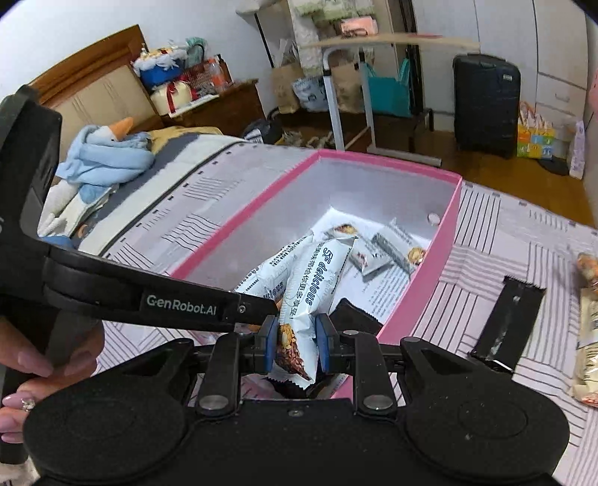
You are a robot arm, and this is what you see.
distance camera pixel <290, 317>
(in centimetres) 14.7 centimetres.
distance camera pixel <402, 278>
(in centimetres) 32.0 centimetres.
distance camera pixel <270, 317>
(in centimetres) 13.6 centimetres.
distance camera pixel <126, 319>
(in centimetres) 8.5 centimetres.
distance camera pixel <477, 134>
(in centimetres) 112.6 centimetres.
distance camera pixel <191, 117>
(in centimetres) 100.5 centimetres.
